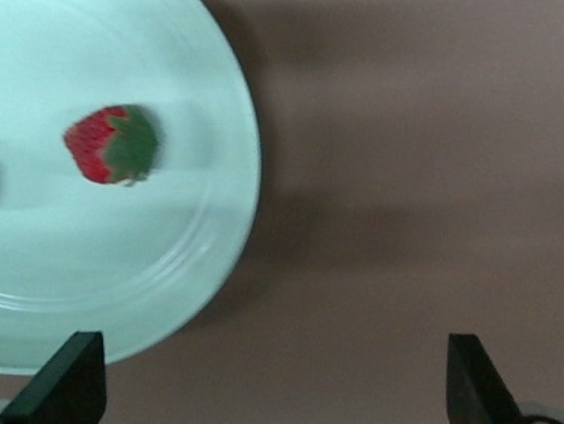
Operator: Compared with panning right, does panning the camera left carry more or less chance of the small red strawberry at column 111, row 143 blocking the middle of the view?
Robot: More
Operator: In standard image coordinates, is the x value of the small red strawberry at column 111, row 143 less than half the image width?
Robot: Yes
